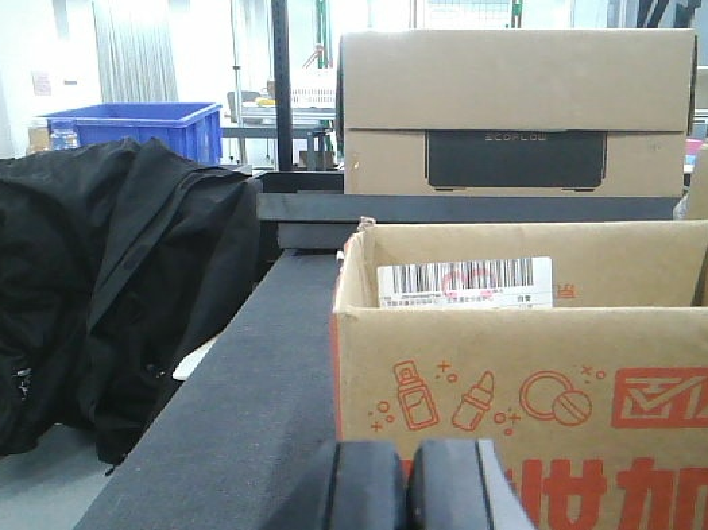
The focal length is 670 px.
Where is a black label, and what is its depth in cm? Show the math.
Position in the image: (517, 162)
Edge pixels: (426, 160), (604, 160)
Apparent span = 604 − 426 = 178 px
Real span ≈ 24.5 cm
Depth = focal length × real span / apparent span = 670 × 24.5 / 178 = 92.2 cm
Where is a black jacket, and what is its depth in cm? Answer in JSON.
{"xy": [100, 283], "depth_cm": 102.4}
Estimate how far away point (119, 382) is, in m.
1.06
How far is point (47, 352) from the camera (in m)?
1.06
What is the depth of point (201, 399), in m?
0.53
